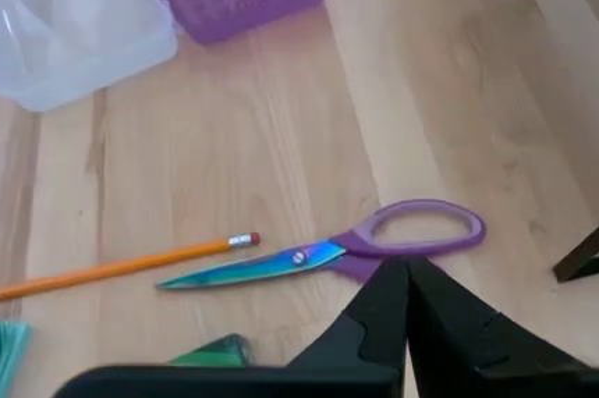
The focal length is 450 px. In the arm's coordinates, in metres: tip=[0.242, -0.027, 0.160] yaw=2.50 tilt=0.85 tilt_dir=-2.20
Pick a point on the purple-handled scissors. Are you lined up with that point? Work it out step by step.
Purple-handled scissors: pixel (348, 253)
Spot straight below the gripper: (380, 365)
Error right in the image ≈ -0.019 m
Error up in the image ≈ 0.066 m
Image right, in the arm's axes = (cos(yaw), sin(yaw)) = (cos(2.50), sin(2.50)) = (-0.801, 0.598)
Image up, in the arm's axes = (-sin(yaw), cos(yaw)) = (-0.598, -0.801)
Move = error right · image right + error up · image up = -0.019 · (-0.801, 0.598) + 0.066 · (-0.598, -0.801) = (-0.024, -0.064) m
New position = tip + move = (0.242, -0.027) + (-0.024, -0.064) = (0.218, -0.091) m
Length of the move = √((-0.024)² + (-0.064)²) = 0.068 m
Lined up (within 0.02 m)? 0.068 ≥ 0.02, so no
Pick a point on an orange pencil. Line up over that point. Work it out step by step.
Orange pencil: pixel (75, 277)
Spot straight below the gripper: (380, 365)
Error right in the image ≈ -0.189 m
Error up in the image ≈ 0.050 m
Image right, in the arm's axes = (cos(yaw), sin(yaw)) = (cos(2.50), sin(2.50)) = (-0.801, 0.598)
Image up, in the arm's axes = (-sin(yaw), cos(yaw)) = (-0.598, -0.801)
Move = error right · image right + error up · image up = -0.189 · (-0.801, 0.598) + 0.050 · (-0.598, -0.801) = (0.121, -0.153) m
New position = tip + move = (0.242, -0.027) + (0.121, -0.153) = (0.363, -0.180) m
Length of the move = √(0.121² + (-0.153)²) = 0.195 m
Lined up before the move (within 0.02 m)? 0.195 ≥ 0.02, so no
